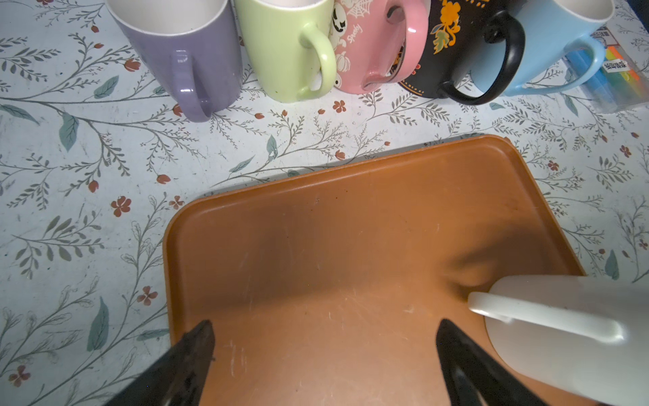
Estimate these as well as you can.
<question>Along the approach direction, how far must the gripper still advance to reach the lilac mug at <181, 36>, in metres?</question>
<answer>0.134</answer>
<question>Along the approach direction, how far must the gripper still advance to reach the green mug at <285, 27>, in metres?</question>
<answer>0.145</answer>
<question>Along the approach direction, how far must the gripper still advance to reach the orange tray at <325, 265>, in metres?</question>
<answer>0.101</answer>
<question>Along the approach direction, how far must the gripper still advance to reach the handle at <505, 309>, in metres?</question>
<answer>0.058</answer>
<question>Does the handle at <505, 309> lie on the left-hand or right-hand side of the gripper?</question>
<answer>right</answer>
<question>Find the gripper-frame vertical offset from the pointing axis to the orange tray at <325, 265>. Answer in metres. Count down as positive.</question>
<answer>0.053</answer>
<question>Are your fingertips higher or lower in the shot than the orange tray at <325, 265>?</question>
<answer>Lower.</answer>
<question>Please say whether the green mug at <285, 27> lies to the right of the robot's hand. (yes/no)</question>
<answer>No.</answer>
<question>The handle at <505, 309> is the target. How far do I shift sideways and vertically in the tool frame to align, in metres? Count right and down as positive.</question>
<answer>(0.139, 0.057)</answer>
